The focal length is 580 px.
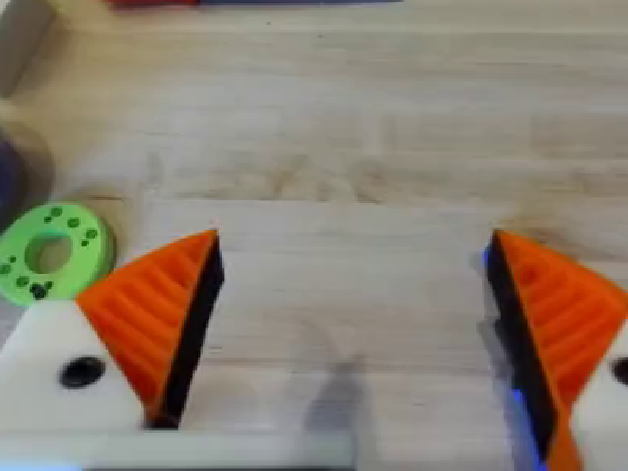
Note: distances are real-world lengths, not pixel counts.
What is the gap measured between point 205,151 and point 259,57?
0.111m

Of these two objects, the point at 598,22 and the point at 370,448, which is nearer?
the point at 370,448

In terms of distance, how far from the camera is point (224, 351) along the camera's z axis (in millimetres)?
442

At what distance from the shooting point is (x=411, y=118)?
1.665 feet

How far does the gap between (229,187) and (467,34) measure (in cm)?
26.8

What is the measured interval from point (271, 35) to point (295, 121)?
0.103 metres

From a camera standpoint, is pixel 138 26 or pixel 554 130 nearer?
pixel 554 130

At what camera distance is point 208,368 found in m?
0.438

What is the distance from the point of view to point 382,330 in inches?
17.20

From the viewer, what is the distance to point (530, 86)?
1.674ft

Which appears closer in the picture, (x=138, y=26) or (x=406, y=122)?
(x=406, y=122)

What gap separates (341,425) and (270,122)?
0.868 ft

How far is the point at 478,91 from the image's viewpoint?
51.3cm

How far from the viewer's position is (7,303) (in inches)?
18.61

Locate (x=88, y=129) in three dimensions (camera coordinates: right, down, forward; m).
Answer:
(-0.204, -0.097, 0.533)

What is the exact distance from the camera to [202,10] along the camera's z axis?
57.9cm

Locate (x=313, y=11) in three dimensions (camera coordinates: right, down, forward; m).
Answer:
(-0.001, -0.221, 0.566)
